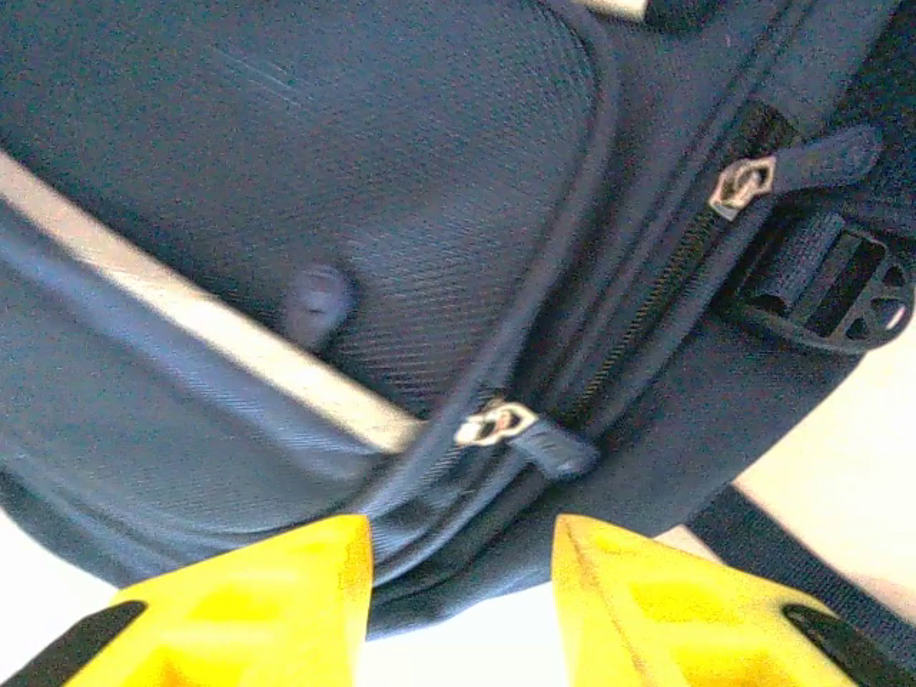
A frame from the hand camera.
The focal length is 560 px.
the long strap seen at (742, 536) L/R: Right.
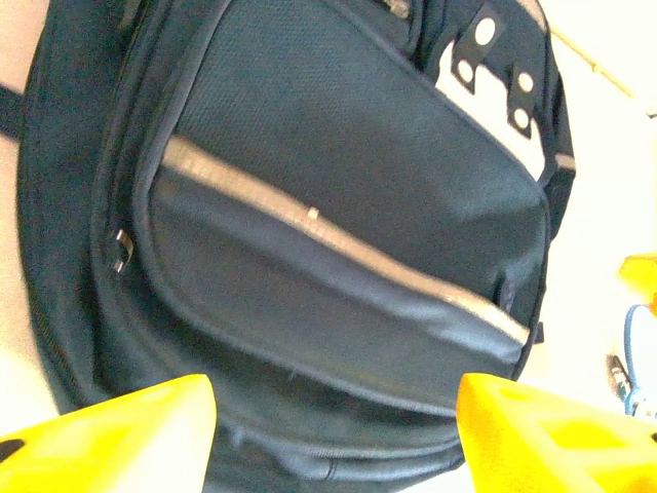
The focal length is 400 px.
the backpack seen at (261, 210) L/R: Left.
